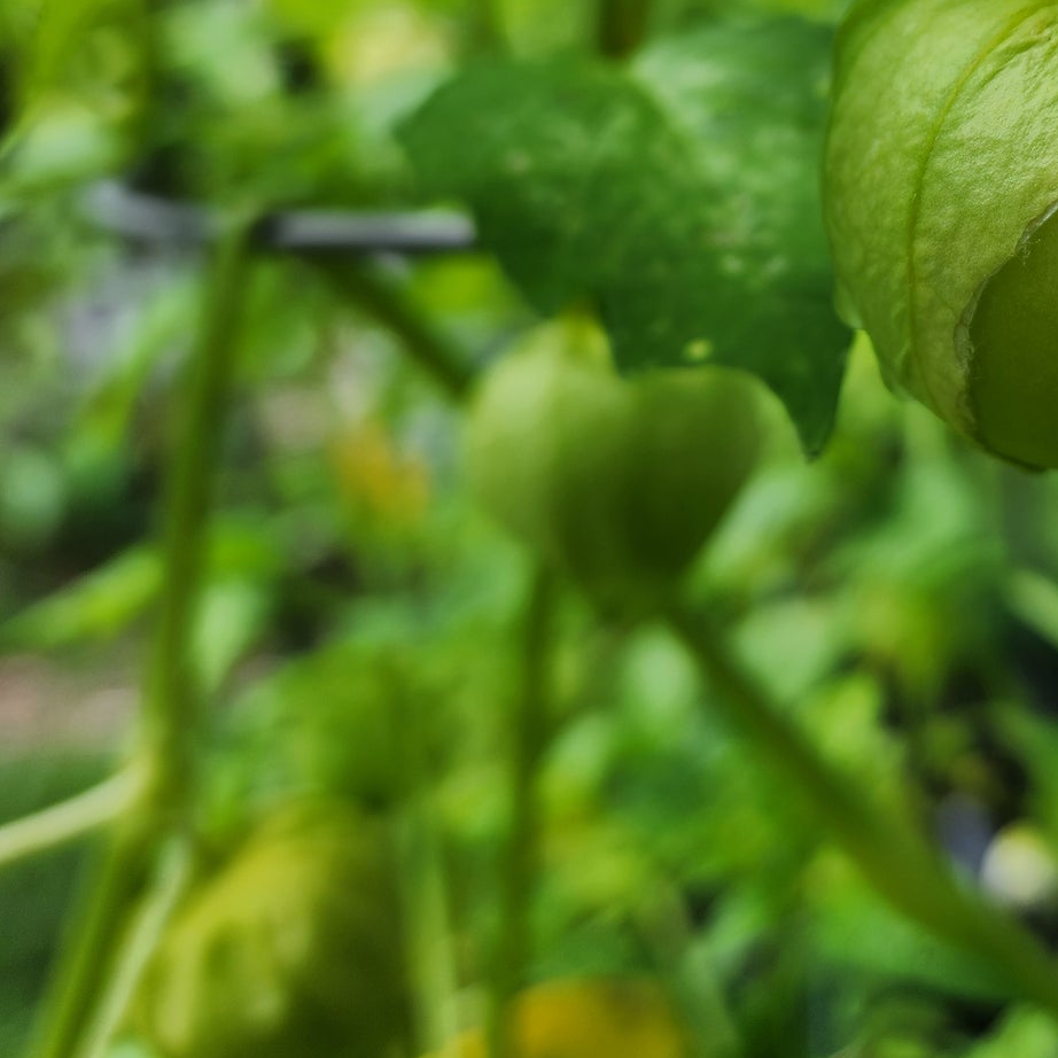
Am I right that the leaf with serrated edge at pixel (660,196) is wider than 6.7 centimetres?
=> No
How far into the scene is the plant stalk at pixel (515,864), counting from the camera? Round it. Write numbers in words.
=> Twenty-eight centimetres
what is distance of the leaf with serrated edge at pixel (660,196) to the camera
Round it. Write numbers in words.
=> Twenty-one centimetres
